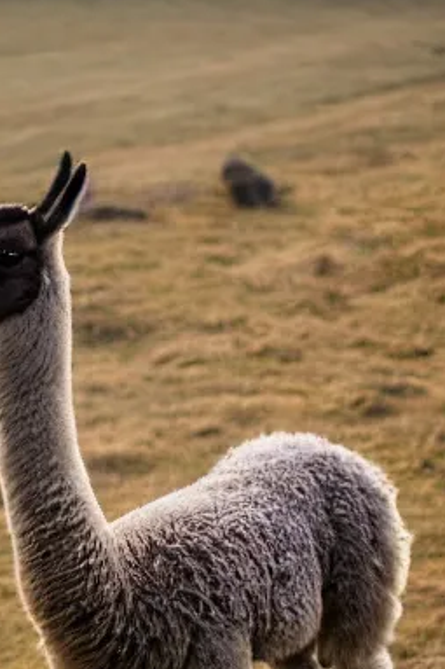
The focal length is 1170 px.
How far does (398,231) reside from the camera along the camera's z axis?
1557cm

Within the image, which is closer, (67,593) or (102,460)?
(67,593)

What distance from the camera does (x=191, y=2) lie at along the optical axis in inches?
1057

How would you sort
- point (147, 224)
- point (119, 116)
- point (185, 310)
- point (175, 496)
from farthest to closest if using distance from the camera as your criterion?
point (119, 116), point (147, 224), point (185, 310), point (175, 496)

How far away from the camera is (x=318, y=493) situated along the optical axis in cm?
433

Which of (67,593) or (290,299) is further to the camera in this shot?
(290,299)

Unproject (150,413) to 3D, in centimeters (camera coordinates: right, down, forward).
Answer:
(-66, 73, 1079)

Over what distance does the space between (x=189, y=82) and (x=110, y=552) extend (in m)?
20.0

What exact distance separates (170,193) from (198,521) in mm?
13924

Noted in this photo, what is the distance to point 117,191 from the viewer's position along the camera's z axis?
17670mm

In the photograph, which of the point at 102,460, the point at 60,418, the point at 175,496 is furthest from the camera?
the point at 102,460

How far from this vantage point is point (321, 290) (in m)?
13.9

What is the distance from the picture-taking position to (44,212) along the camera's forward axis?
335cm

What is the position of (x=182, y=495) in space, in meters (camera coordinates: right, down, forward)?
(-0.14, 0.57, 4.16)

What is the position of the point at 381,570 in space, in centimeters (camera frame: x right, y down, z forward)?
(60, 89, 444)

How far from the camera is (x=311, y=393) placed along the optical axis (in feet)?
36.8

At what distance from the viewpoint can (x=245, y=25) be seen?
26625mm

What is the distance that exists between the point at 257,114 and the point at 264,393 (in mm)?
11801

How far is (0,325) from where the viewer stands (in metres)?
3.36

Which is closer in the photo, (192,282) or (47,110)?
(192,282)

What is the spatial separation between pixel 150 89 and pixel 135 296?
9571 mm

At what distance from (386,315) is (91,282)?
3.53 m

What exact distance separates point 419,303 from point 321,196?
4465 millimetres
